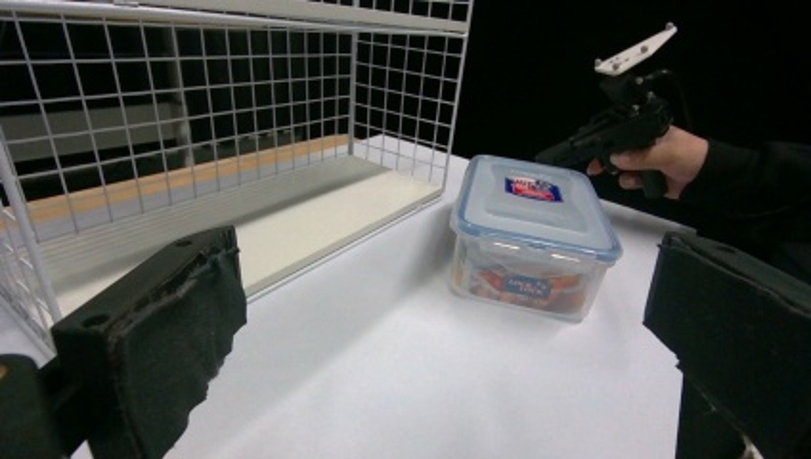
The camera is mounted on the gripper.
The container is approximately 12.4 cm in width.
